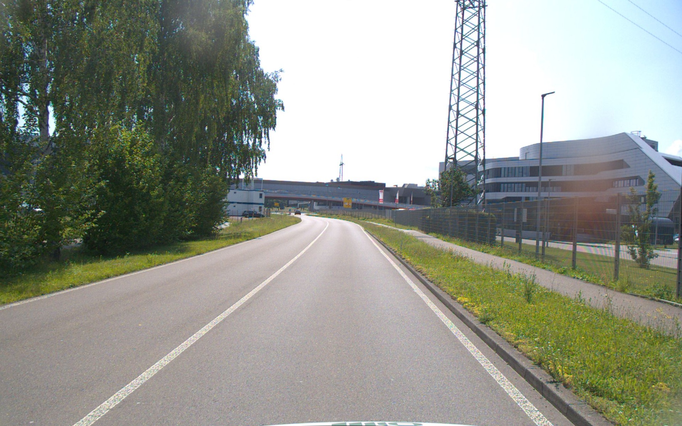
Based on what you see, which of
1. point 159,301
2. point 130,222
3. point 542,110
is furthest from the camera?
point 542,110

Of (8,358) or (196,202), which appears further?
(196,202)

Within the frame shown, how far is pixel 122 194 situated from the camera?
18.3 metres

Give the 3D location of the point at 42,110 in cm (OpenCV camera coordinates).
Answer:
(-893, -277, 1687)

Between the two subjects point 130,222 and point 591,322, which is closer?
point 591,322

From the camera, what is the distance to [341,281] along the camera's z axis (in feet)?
41.4

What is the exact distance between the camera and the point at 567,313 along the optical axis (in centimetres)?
790

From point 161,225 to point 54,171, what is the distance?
4.49 meters

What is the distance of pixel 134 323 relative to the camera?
773 centimetres

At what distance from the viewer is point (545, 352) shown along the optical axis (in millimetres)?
5336

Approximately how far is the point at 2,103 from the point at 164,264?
578cm

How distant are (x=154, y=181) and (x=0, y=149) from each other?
588 centimetres

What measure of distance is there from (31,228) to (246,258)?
263 inches

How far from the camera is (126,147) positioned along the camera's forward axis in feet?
61.2

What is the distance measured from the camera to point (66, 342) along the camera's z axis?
21.5 ft

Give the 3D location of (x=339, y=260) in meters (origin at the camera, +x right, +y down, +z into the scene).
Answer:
(-0.22, 1.54, 18.13)

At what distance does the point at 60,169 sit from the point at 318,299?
425 inches

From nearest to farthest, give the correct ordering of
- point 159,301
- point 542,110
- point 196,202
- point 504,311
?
point 504,311, point 159,301, point 196,202, point 542,110

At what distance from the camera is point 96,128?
17.3 m

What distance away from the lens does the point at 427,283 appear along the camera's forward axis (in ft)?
39.9

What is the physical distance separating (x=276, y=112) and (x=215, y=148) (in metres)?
5.85

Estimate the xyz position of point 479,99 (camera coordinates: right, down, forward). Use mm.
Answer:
(14791, -11688, 63777)

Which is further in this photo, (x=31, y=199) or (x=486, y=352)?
(x=31, y=199)
